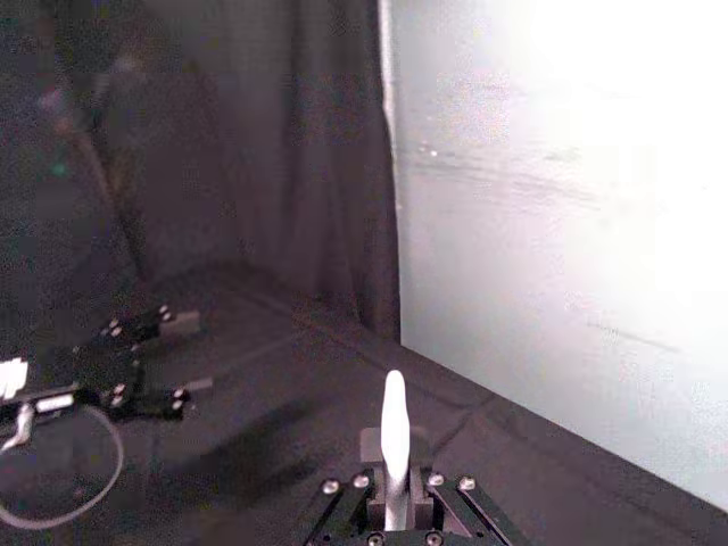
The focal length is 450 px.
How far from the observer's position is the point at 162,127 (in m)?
0.74

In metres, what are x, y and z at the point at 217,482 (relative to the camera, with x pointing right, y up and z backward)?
(-0.128, -0.185, -0.393)

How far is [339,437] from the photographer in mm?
433

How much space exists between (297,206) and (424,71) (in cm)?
33.9

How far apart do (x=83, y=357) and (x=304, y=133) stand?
0.58 m

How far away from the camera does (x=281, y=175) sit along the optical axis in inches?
33.38

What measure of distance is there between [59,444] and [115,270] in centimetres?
39.5

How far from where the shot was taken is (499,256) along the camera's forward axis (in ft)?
2.56

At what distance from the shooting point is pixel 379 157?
2.795 feet

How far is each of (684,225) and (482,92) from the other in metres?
0.35

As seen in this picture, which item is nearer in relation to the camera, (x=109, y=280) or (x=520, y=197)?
(x=520, y=197)

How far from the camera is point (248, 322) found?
25.60 inches

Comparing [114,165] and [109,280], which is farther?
[109,280]

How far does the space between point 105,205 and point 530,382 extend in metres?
0.80

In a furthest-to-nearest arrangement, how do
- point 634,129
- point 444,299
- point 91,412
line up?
point 444,299 > point 634,129 > point 91,412

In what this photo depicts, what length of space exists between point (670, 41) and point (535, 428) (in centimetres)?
47.0

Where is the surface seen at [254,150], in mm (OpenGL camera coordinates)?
(-200, 225, -819)

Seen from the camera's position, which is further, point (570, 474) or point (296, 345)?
point (296, 345)

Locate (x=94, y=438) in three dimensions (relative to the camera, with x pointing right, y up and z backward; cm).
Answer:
(-27.4, -16.9, -45.3)

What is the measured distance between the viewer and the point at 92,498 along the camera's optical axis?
38.5cm

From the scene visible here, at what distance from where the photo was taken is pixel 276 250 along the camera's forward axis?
2.952 ft

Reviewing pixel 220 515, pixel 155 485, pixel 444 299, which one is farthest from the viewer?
pixel 444 299

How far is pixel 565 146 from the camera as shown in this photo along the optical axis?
0.64m
